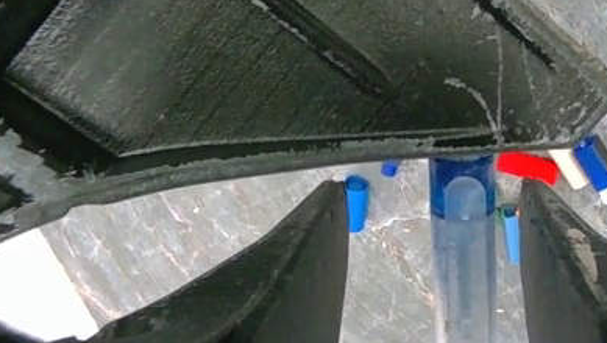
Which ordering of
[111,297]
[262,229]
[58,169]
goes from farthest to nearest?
1. [111,297]
2. [262,229]
3. [58,169]

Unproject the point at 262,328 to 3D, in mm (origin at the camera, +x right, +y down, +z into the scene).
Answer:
(-4, 17, 80)

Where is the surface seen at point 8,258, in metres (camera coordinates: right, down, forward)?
(-0.246, 0.072, 0.648)

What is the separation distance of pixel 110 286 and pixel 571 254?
56.6cm

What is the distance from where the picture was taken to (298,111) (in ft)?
0.355

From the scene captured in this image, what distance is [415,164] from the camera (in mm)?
375

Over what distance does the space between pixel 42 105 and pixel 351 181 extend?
307 mm

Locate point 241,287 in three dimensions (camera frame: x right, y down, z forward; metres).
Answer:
(-0.008, 0.015, 0.093)

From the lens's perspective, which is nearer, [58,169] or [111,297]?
[58,169]

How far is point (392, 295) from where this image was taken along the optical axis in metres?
0.434

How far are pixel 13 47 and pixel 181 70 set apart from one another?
0.071 feet

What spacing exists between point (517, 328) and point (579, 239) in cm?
30.9

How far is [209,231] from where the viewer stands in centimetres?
50.8

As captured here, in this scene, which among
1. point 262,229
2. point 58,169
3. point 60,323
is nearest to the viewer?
point 58,169

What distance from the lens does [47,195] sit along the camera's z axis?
0.102 meters

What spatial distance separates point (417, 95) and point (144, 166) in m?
0.043

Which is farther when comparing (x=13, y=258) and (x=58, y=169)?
(x=13, y=258)

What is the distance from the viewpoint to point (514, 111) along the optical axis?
110mm

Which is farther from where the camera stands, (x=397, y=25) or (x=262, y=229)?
(x=262, y=229)

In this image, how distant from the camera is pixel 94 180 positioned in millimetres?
103

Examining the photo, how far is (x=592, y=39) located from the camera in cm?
28.5

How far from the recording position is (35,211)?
10.3 centimetres

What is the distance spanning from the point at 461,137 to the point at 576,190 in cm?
24.1
